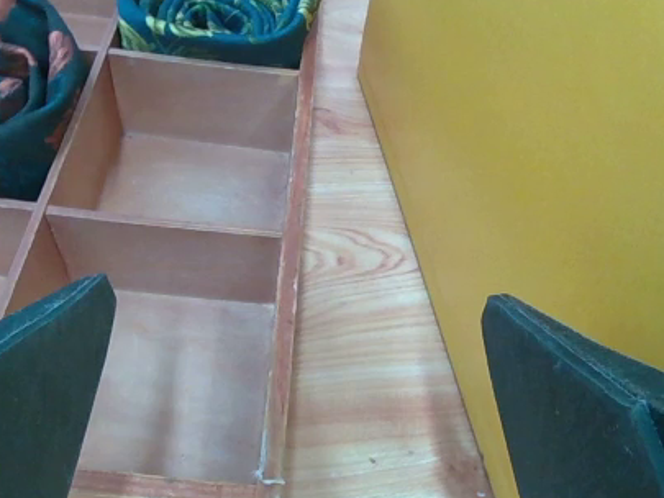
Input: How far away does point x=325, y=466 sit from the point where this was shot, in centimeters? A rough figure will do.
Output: Point x=325, y=466 sits 22cm from the camera.
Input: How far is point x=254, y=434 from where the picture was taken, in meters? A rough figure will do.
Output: From where the picture was taken, point x=254, y=434 is about 0.22m away.
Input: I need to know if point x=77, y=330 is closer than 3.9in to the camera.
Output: no
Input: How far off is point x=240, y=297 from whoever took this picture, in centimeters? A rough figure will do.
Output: The distance from the camera to point x=240, y=297 is 25cm.
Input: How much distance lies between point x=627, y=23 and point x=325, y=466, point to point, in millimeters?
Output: The straight-line distance between point x=627, y=23 and point x=325, y=466 is 163mm.
